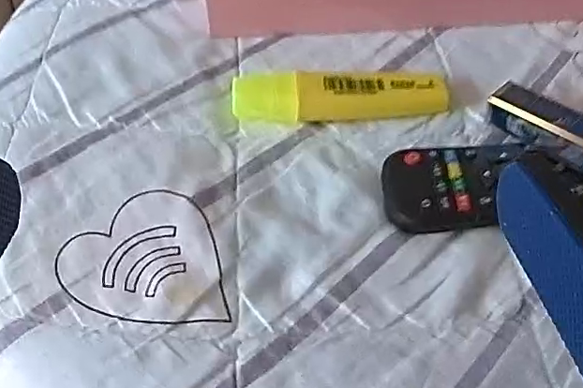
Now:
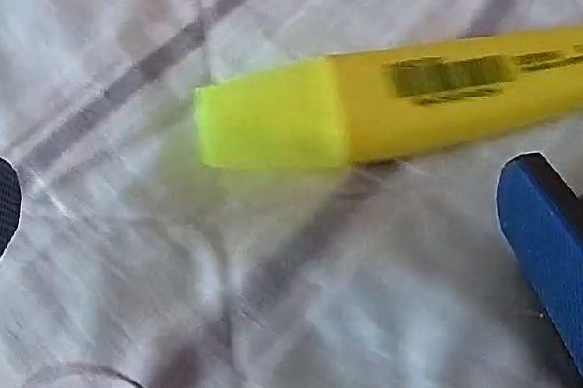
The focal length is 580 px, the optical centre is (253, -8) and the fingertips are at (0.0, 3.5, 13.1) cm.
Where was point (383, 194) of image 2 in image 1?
[315, 136]
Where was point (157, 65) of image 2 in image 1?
[212, 73]
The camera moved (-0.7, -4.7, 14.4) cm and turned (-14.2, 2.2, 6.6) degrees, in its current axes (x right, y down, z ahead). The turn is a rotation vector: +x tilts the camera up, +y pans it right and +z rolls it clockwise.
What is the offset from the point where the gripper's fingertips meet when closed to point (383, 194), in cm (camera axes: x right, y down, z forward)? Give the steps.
Match in image 1: (315, 136)
Lens distortion: noticeable, but triangulation still works here
Corrected for the turn = (315, 136) rotated by (14.2, -2.2, -6.6) degrees = (299, -17)
Disparity in y = -17 − 194 = -211 px
Pixels from centre = -17 − (-8) = -9 px
Depth = (focal length × move down − pixels from centre × move ahead) / disparity = (580 × (-4.7) − (-9) × 14.4) / (-211) = (-2726 − (-129.6)) / (-211) = -2596.4 / (-211) = 12.3 cm
Right of the camera ≈ 2.9 cm
Down from the camera ≈ 4.6 cm
Offset = (right, down, depth) − fingertips = (2.9, 4.6, 12.3) − (0.0, 3.5, 13.1) = (2.9, 1.1, -0.8) cm
Is that point where the fingertips would close? maybe
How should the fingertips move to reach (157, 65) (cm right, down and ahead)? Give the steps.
Match in image 1: (212, 73)
Lens distortion: small
Corrected for the turn = (212, 73) rotated by (14.2, -2.2, -6.6) degrees = (191, -66)
Disparity in y = -66 − 65 = -131 px
Pixels from centre = -66 − (-8) = -58 px
Depth = (focal length × move down − pixels from centre × move ahead) / disparity = (580 × (-4.7) − (-58) × 14.4) / (-131) = (-2726 − (-835.2)) / (-131) = -1890.8 / (-131) = 14.4 cm
Right of the camera = (x − centre x) × depth / focal length = (157 − 253) × 14.4 / 580 = -2.4 cm
Down from the camera = (y − centre y) × depth / focal length = (65 − (-8)) × 14.4 / 580 = 1.8 cm
Offset = (right, down, depth) − fingertips = (-2.4, 1.8, 14.4) − (0.0, 3.5, 13.1) = (-2.4, -1.7, 1.3) cm
Is that point where the fingertips would close? no
